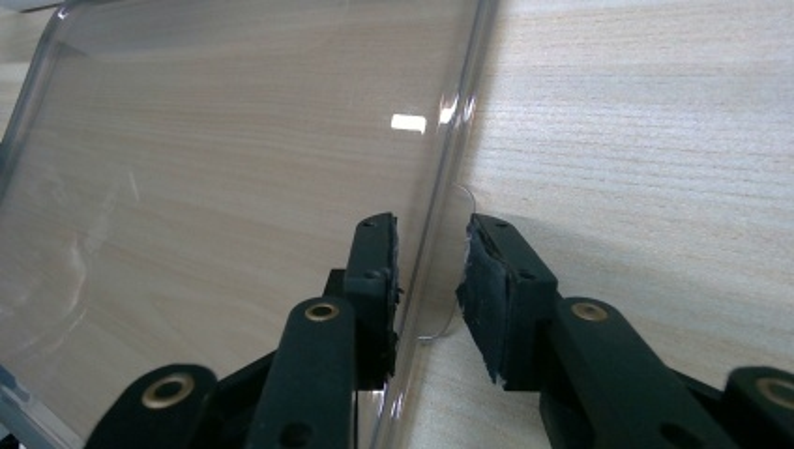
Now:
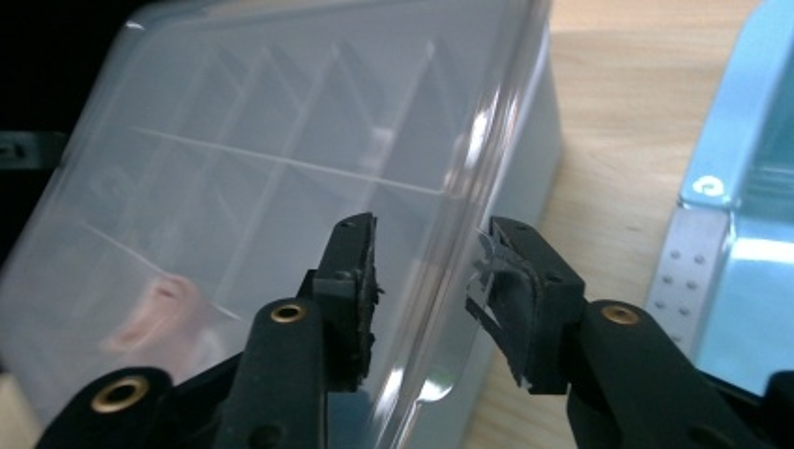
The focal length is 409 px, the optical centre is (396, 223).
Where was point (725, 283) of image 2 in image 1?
out of view
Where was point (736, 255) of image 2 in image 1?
out of view
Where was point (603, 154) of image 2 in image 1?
out of view
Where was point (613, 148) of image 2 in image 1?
out of view
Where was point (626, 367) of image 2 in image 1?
on the gripper
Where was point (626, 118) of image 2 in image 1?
out of view
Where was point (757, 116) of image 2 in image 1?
out of view
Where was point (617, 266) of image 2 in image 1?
out of view
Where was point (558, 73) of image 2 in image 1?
out of view
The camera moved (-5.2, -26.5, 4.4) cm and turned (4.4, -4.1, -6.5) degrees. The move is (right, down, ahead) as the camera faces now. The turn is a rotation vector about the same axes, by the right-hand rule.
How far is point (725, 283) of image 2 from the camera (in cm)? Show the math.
Same point in image 1: out of view, so can't triangulate
Estimated depth ≈ 15.0 cm
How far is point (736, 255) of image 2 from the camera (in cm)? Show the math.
Same point in image 1: out of view, so can't triangulate
Estimated depth ≈ 15.2 cm
